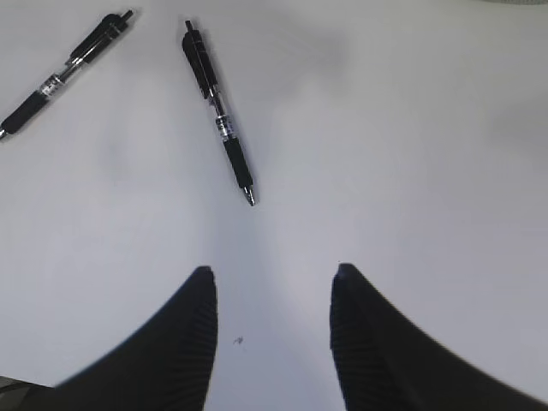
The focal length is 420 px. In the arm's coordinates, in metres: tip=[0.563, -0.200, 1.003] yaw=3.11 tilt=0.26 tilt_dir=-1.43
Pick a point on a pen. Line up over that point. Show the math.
Pen: at (193, 43)
Where the gripper would land: (278, 175)
Gap right in the image ≈ -0.064 m
Gap up in the image ≈ 0.098 m
Image right, in the arm's axes = (cos(yaw), sin(yaw)) = (cos(3.11), sin(3.11)) = (-1.000, 0.032)
Image up, in the arm's axes = (-sin(yaw), cos(yaw)) = (-0.032, -1.000)
Move = gap right · image right + gap up · image up = -0.064 · (-1.000, 0.032) + 0.098 · (-0.032, -1.000) = (0.061, -0.100) m
Goal = tip + move = (0.563, -0.200) + (0.061, -0.100) = (0.624, -0.300) m
Length of the move = √(0.061² + (-0.100)²) = 0.117 m
Lined up before moving (within 0.02 m)? 0.117 ≥ 0.02, so no
